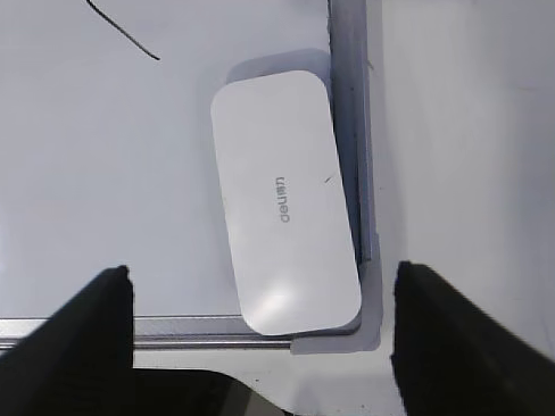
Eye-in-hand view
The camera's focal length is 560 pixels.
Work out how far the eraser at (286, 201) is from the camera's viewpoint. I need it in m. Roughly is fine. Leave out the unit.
0.28

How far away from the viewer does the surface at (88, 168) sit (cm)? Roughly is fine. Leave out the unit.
33

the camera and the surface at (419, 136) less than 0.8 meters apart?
yes

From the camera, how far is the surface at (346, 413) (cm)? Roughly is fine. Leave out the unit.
33

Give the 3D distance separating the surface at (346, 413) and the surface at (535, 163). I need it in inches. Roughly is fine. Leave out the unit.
7

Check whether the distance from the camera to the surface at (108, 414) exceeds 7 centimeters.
yes

